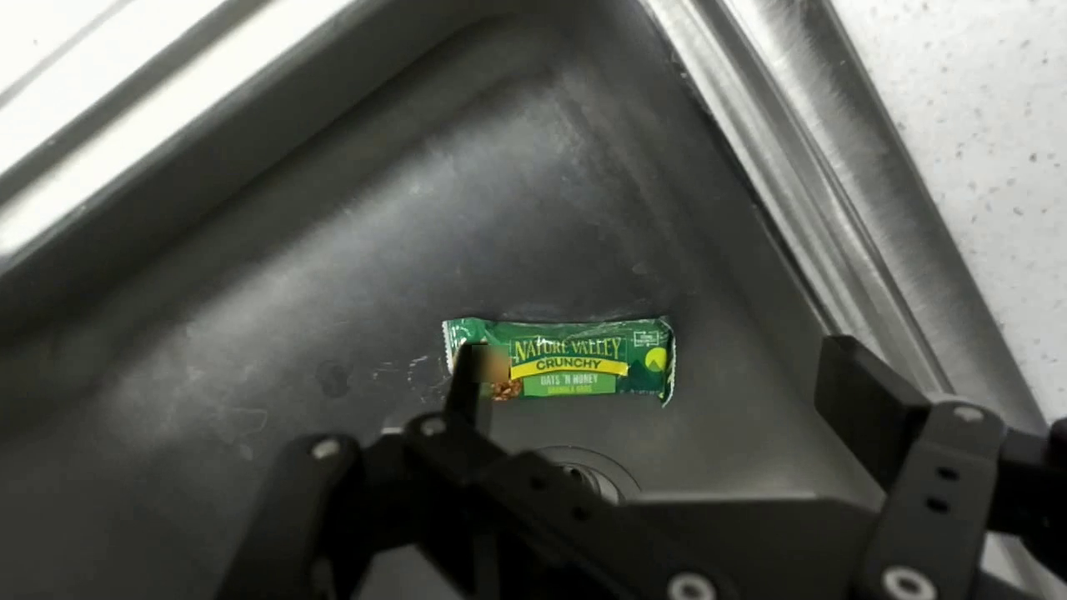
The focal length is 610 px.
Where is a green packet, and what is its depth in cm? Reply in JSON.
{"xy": [564, 359], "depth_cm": 34.3}
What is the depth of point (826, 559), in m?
0.082
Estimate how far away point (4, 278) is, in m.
0.229
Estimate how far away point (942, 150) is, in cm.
21.7
